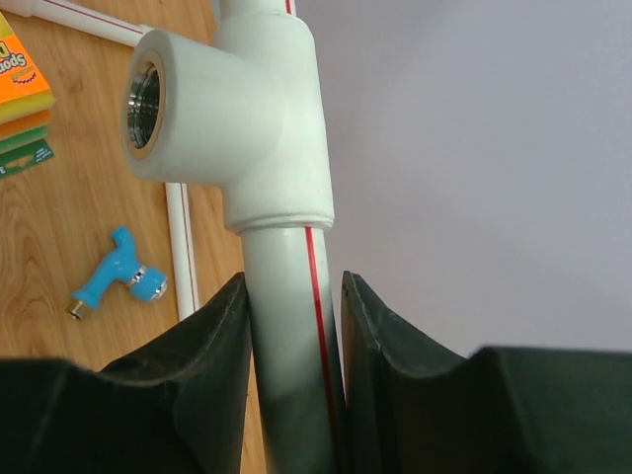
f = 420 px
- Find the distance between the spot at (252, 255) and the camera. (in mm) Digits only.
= 115
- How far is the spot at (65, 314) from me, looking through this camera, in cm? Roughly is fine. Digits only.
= 42
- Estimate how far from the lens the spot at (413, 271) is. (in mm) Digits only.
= 557
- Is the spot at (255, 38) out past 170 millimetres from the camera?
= No.
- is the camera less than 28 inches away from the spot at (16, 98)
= Yes.
